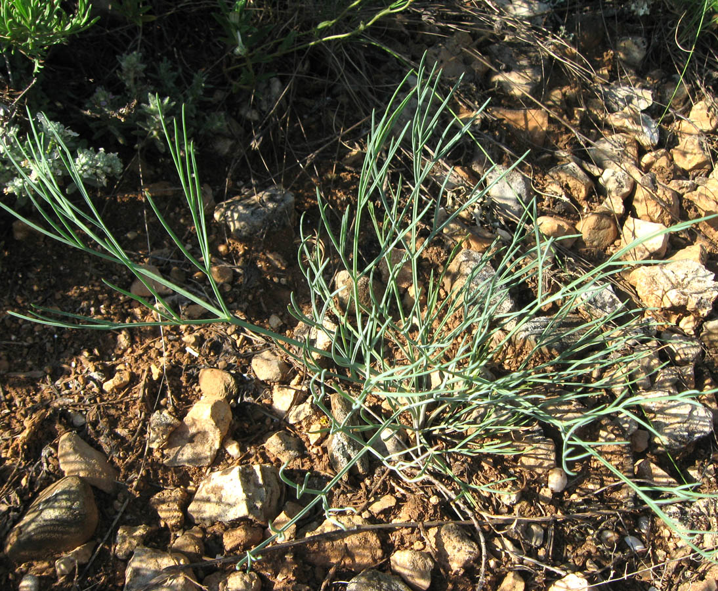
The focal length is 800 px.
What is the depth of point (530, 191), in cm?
66.1
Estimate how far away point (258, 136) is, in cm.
62.8
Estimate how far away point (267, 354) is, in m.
0.555
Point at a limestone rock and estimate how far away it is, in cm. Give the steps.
Location: (237, 495)
Edge pixels: (188, 508), (282, 486)
Apparent size = √((282 − 188)² + (508 − 486)²) = 97 px
Actual size ≈ 6.0 cm
Depth = focal length × actual size / apparent size = 800 × 6.0 / 97 = 49.5 cm
